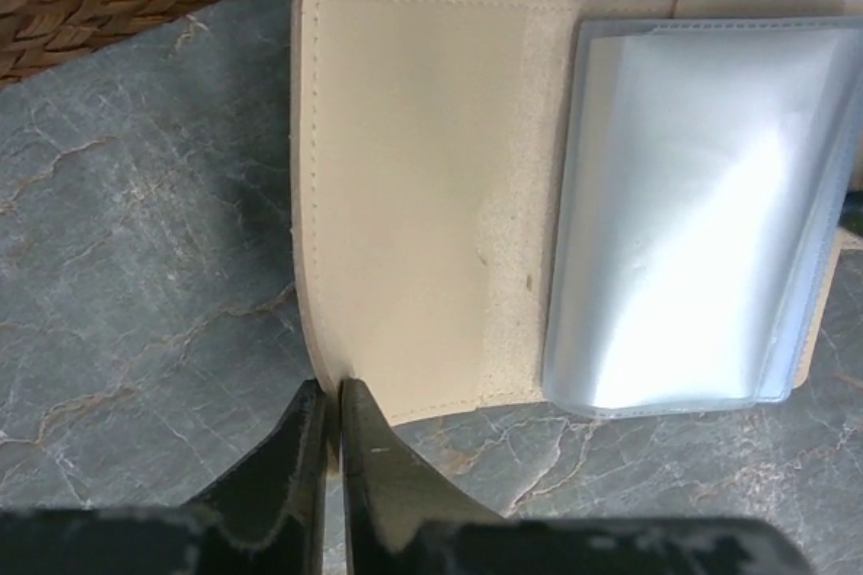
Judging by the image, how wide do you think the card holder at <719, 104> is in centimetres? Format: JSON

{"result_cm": 7}

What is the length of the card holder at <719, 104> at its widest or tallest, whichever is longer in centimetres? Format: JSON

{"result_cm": 9}

